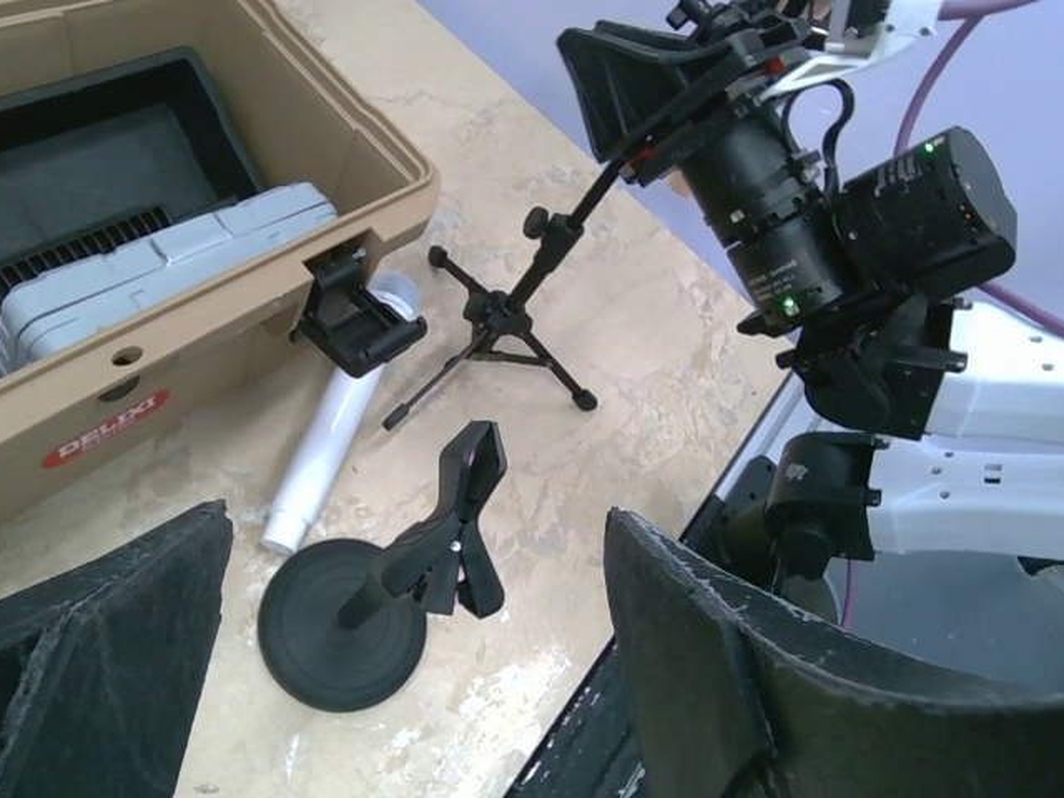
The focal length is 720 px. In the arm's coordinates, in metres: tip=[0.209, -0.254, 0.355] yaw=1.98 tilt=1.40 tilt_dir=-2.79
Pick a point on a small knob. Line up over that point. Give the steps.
Small knob: at (536, 223)
Spot straight below the gripper: (262, 727)
Error right in the picture ≈ 0.121 m
Error up in the picture ≈ 0.293 m
Picture right, in the arm's axes = (cos(yaw), sin(yaw)) = (cos(1.98), sin(1.98)) = (-0.398, 0.917)
Picture up, in the arm's axes = (-sin(yaw), cos(yaw)) = (-0.917, -0.398)
Move = error right · picture right + error up · picture up = 0.121 · (-0.398, 0.917) + 0.293 · (-0.917, -0.398) = (-0.317, -0.006) m
New position = tip + move = (0.209, -0.254) + (-0.317, -0.006) = (-0.108, -0.260) m
Length of the move = √((-0.317)² + (-0.006)²) = 0.317 m
Already lined up (within 0.02 m)? 0.317 ≥ 0.02, so no
